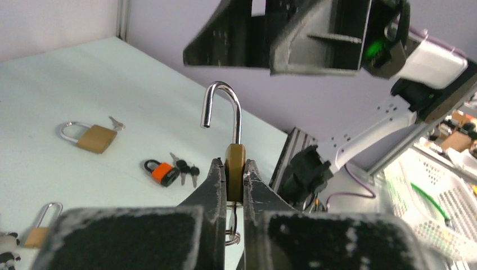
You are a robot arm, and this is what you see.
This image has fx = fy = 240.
0.1 metres wide hole, the orange padlock at [164, 174] pass or not Yes
Range to the orange padlock at [164, 174]? Roughly is fine. 0.50 metres
In the real world, how long is the small brass padlock at [95, 140]? Roughly is fine. 0.11 metres
how far is it the small key at [194, 170] to the orange padlock at [164, 174]
Roughly is fine. 0.07 metres
Longest side of the orange padlock at [164, 174] — how long? Roughly is fine. 0.07 metres
